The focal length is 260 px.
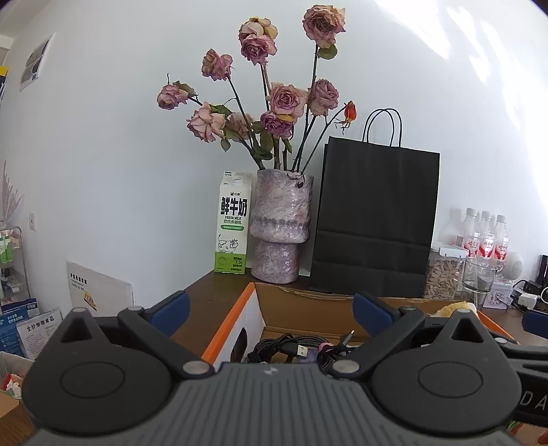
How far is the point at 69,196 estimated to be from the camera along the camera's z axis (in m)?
0.80

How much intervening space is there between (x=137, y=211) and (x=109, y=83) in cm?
52.1

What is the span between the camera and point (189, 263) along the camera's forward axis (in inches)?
28.08

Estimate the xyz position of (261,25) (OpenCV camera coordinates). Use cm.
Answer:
(-2.1, -39.7, 38.4)

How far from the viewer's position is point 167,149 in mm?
683

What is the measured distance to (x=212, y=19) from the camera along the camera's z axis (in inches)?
23.53

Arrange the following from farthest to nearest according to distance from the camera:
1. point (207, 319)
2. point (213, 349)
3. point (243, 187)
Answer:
1. point (243, 187)
2. point (207, 319)
3. point (213, 349)

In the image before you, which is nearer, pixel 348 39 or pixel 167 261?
pixel 348 39

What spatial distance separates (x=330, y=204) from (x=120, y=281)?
2.445 ft

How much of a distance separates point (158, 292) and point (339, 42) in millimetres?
928

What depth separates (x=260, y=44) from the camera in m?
0.35

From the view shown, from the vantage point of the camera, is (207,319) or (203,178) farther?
(203,178)

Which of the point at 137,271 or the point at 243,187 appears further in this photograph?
the point at 137,271

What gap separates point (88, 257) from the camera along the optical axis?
2.650 feet

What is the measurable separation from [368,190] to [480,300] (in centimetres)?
37.7

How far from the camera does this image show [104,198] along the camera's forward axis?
0.75m

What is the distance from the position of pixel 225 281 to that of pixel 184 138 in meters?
0.42

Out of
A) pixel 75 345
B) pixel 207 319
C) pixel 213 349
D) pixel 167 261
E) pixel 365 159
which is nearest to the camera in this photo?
pixel 75 345

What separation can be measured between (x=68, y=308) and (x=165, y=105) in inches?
42.04

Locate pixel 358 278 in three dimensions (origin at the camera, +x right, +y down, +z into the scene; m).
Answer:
(0.182, 0.104, 0.511)

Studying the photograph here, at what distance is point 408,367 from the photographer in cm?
5.3

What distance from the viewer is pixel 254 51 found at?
14.39 inches

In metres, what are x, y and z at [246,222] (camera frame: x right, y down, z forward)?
(-0.058, -0.016, 0.573)
